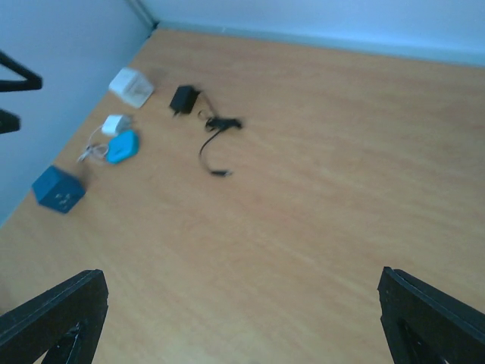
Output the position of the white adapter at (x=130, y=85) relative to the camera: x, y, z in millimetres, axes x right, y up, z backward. (-217, 187, -587)
